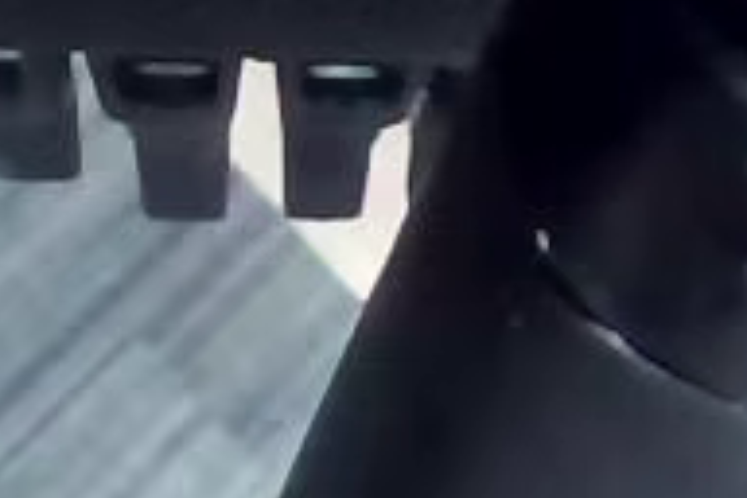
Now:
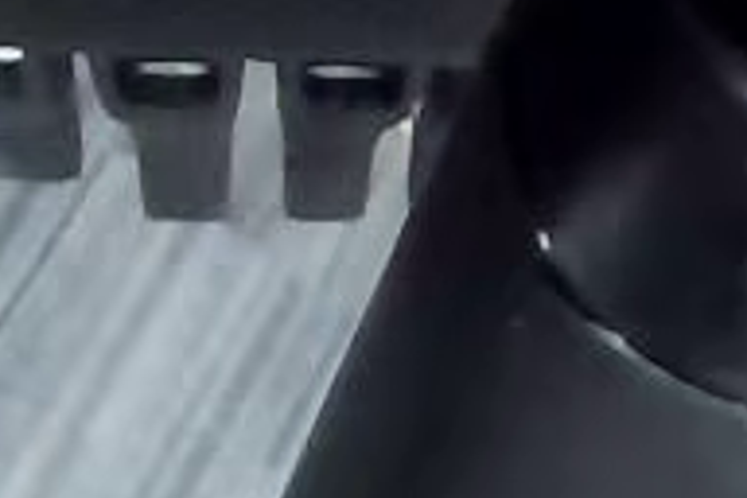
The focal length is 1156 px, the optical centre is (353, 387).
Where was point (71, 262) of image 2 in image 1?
[69, 437]
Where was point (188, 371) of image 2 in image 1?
out of view
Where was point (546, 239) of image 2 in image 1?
on the gripper
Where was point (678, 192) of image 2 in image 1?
on the gripper
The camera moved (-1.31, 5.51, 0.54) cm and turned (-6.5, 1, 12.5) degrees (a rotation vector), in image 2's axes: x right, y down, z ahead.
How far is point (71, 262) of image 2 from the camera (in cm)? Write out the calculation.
In image 1: (69, 437)
Lens distortion: small
With the camera's turn undone = (69, 437) rotated by (6.5, -1, -12.5) degrees = (51, 369)
Parallax in y = 369 - 262 = 107 px
Pixels from centre = 369 - 387 = -18 px
Depth = (focal length × move down - pixels from centre × move ahead) / parallax = (1156 × 5.51 - (-18) × 0.54) / 107 = (6369.56 - (-9.72)) / 107 = 6379.28 / 107 = 59.6 cm
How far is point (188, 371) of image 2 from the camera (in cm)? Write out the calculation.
In image 1: out of view, so can't triangulate
Estimated depth ≈ 61.6 cm
